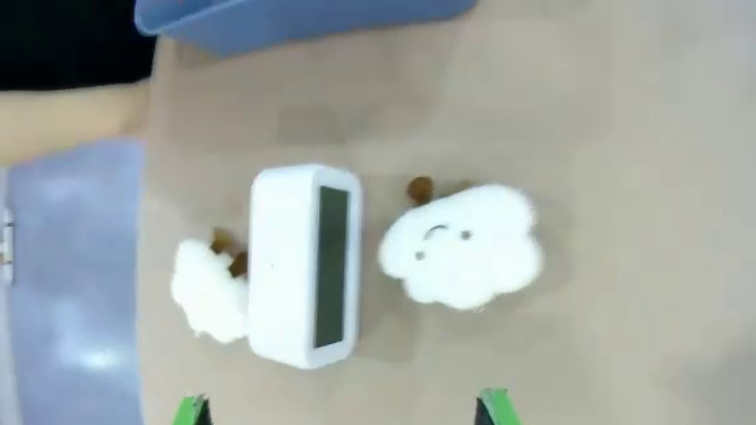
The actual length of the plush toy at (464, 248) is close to 10 centimetres.
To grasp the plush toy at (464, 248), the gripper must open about 7 centimetres.
